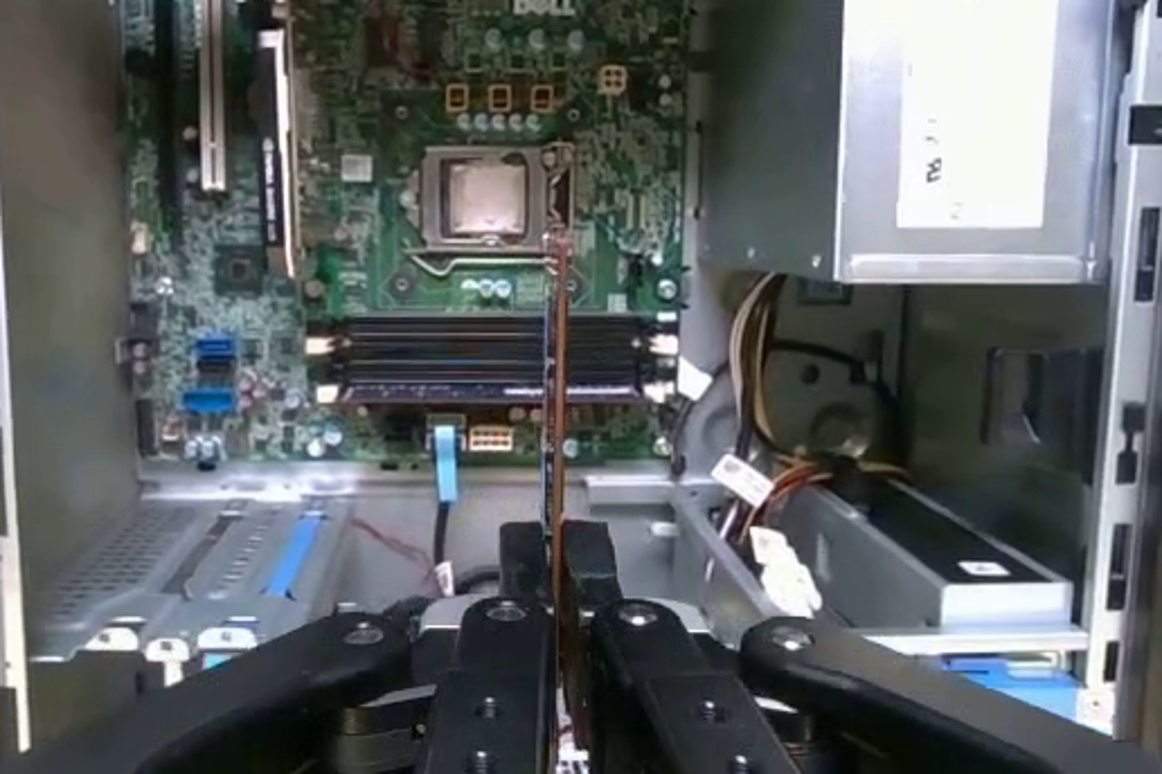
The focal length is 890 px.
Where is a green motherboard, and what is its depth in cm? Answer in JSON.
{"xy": [465, 95], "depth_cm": 38.2}
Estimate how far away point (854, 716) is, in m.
0.097
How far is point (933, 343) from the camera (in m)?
0.383
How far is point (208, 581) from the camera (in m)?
0.317
